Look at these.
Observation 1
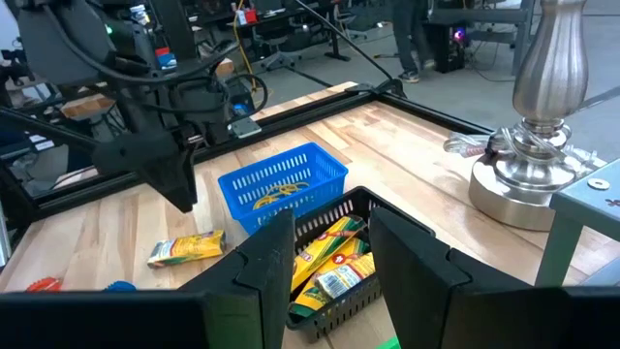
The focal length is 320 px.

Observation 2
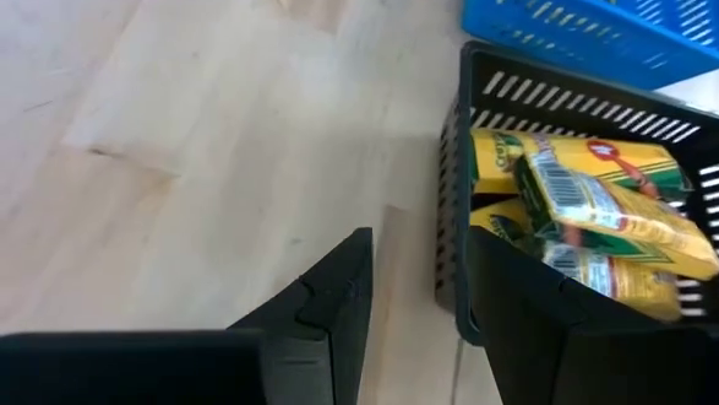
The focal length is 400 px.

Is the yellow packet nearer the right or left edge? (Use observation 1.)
Left.
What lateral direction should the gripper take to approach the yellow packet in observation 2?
Right.
